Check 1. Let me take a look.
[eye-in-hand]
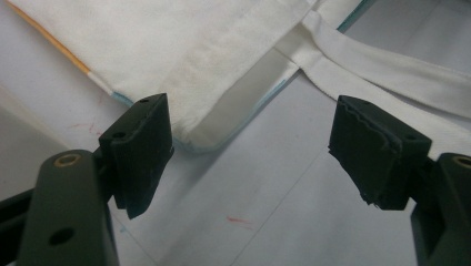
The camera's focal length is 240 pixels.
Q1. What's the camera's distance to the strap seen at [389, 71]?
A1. Around 0.17m.

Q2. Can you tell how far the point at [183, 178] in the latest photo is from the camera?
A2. About 0.13m from the camera.

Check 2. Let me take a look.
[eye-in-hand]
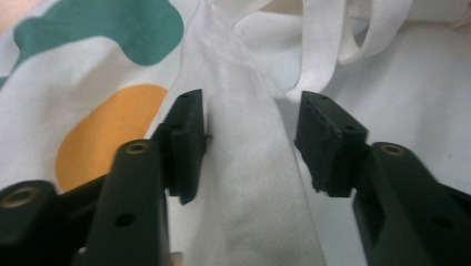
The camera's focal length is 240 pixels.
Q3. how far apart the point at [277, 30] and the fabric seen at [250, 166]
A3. It's about 0.12m.

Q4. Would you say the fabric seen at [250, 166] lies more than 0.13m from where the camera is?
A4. no

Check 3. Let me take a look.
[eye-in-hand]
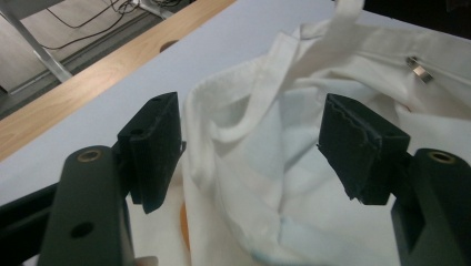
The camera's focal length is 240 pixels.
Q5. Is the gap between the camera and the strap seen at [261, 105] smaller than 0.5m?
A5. yes

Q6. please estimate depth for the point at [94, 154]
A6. That's 0.07m.

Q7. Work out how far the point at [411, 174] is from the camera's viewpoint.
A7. Roughly 0.07m.

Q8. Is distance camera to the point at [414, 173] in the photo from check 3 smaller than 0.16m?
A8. yes

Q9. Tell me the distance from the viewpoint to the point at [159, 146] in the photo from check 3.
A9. The point at [159, 146] in the photo from check 3 sits about 0.08m away.

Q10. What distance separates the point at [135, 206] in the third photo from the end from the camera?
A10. About 0.08m.

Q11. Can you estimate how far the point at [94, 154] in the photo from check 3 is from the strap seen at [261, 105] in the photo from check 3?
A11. It's about 0.16m.

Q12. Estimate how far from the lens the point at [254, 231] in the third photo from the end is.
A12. The point at [254, 231] in the third photo from the end sits about 0.12m away.

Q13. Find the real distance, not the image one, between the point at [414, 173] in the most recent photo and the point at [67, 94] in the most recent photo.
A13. About 0.43m apart.

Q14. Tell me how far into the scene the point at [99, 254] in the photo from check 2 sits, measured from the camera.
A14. That's 0.05m.

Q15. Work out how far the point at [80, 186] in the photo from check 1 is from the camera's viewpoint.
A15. I'd say 0.06m.

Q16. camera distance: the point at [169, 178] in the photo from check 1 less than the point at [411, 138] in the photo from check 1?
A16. no

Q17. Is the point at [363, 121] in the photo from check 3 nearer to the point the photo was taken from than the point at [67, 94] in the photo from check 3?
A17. yes

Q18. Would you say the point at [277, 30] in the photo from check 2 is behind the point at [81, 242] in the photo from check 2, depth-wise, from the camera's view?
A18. yes

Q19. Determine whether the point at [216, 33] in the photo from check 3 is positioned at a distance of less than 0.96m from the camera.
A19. yes

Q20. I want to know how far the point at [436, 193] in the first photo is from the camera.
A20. The depth is 0.07m.

